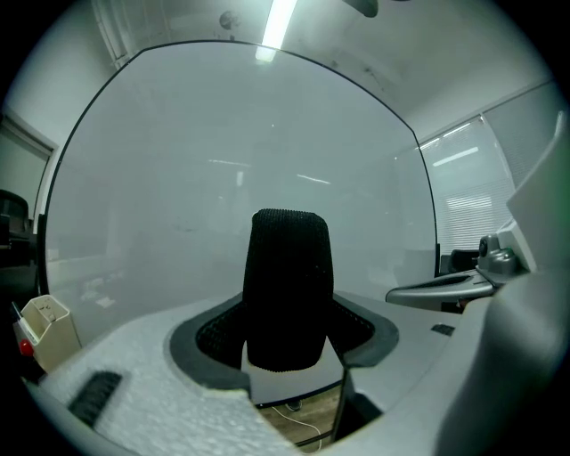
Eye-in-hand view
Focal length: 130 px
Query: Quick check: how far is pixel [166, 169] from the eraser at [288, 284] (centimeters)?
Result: Best guess: 18.4 centimeters.
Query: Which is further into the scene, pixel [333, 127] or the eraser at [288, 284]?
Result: Pixel [333, 127] is deeper.
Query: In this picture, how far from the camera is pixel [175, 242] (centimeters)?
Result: I'd estimate 12.3 centimeters.
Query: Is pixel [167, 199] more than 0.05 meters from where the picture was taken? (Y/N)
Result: Y
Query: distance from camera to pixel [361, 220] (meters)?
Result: Depth: 0.211 meters.
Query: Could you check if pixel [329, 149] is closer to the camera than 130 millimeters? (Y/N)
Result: N
